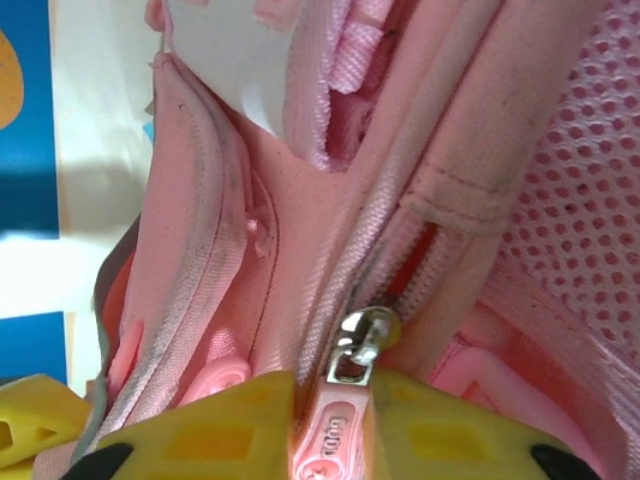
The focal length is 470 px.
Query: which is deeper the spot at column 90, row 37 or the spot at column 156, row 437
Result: spot at column 90, row 37
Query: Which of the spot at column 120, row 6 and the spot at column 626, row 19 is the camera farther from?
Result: spot at column 120, row 6
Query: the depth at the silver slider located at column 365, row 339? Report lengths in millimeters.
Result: 84
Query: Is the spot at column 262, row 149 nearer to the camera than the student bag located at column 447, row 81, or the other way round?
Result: student bag located at column 447, row 81
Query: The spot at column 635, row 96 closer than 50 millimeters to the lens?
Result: No.
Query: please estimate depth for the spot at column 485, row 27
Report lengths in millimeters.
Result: 76
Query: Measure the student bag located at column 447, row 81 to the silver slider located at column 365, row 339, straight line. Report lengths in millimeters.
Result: 47
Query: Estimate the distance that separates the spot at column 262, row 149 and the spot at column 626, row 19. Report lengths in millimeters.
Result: 78
